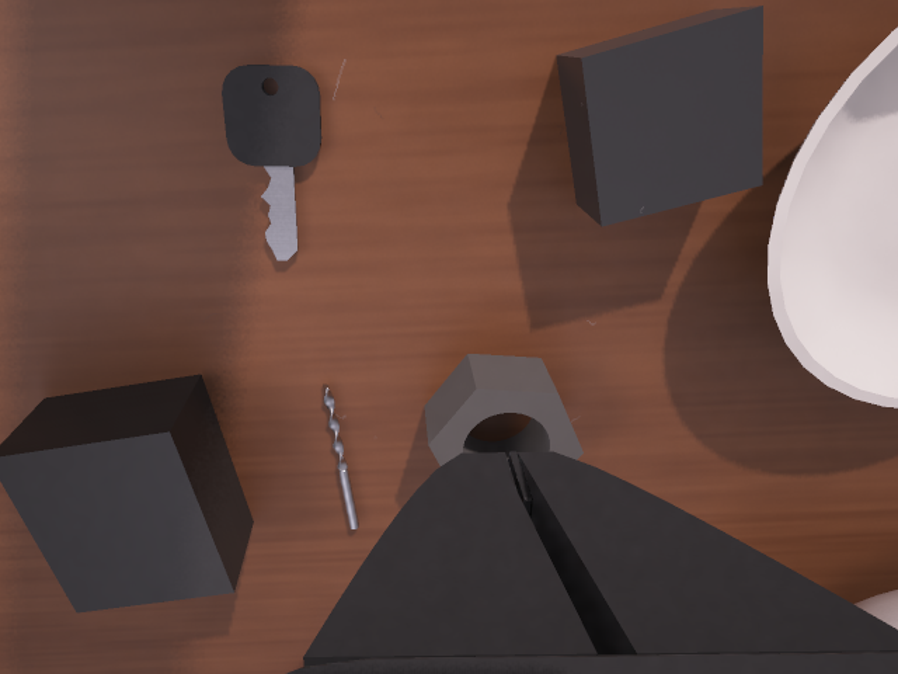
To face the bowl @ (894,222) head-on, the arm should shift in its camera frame up.
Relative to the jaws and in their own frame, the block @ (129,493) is 0.093m left, 0.036m down and 0.042m forward.
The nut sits 0.163m from the camera.
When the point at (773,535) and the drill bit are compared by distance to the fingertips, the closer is the drill bit.
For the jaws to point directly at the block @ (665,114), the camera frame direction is up.
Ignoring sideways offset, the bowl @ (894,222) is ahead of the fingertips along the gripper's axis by 0.064m.
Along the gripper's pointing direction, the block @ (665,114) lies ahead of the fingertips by 0.044m.
